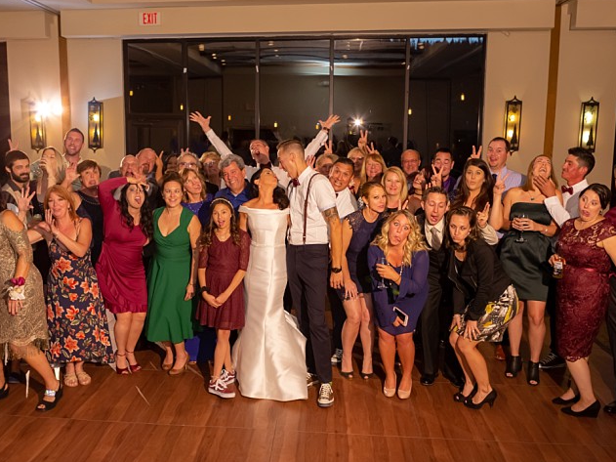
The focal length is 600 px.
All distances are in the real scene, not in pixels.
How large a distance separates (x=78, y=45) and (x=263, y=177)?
6.34 meters

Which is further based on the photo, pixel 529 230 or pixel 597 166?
pixel 597 166

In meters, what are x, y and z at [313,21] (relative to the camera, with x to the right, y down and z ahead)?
(0.07, -2.89, 8.29)

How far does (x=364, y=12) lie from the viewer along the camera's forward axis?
8238 millimetres

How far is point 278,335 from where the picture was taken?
13.3ft

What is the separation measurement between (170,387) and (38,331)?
1.03 m

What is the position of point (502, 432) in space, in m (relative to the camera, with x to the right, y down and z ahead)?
(1.19, 1.24, 3.82)

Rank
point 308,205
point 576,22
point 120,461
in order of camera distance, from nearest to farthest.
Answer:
1. point 120,461
2. point 308,205
3. point 576,22

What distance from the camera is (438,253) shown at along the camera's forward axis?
425 cm

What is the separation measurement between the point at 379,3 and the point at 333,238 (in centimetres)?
531

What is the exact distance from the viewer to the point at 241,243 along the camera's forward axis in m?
4.06

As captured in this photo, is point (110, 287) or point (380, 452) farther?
point (110, 287)

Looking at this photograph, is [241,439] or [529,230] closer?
[241,439]

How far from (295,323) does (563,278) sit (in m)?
1.75

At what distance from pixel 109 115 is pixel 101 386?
5.88m

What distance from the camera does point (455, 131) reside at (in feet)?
30.5

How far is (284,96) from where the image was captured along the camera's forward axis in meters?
9.36

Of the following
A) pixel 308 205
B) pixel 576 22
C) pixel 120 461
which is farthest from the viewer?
pixel 576 22

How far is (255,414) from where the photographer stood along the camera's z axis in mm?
3915

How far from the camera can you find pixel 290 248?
13.6 ft

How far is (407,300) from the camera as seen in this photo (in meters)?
4.07

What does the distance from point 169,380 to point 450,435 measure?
2.01 m

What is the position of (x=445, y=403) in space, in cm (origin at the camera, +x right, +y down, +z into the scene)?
(93, 117, 418)
